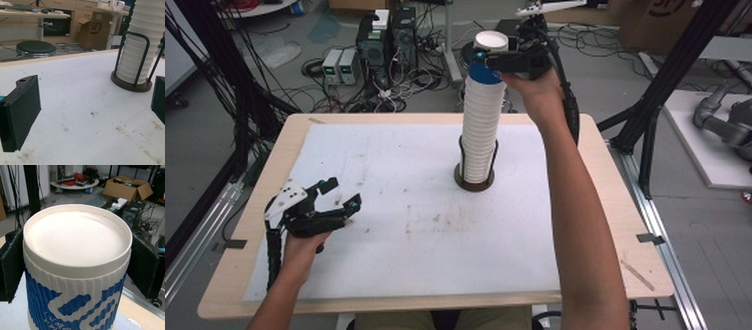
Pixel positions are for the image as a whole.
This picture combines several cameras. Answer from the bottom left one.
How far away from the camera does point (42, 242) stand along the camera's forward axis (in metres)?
0.079

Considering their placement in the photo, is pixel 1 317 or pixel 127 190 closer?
pixel 1 317

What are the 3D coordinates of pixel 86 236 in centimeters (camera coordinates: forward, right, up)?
(8.7, 0.2, 0.6)

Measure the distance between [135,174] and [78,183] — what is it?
3.249 ft

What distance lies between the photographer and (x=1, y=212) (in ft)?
6.095

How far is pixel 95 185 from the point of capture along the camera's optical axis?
112.06 inches

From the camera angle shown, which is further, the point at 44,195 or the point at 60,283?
the point at 44,195

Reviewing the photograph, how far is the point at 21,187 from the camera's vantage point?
188.5 centimetres

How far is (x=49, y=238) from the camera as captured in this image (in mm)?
81

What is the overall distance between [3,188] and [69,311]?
211.1 centimetres

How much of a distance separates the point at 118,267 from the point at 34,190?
140.5 cm

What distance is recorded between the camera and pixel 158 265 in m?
0.079

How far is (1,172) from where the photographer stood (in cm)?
163.8

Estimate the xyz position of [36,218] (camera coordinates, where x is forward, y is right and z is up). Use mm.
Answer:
(91, -29, 18)

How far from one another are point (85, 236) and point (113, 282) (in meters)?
0.029

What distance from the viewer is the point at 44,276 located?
0.070 metres

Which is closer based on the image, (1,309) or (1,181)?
(1,309)
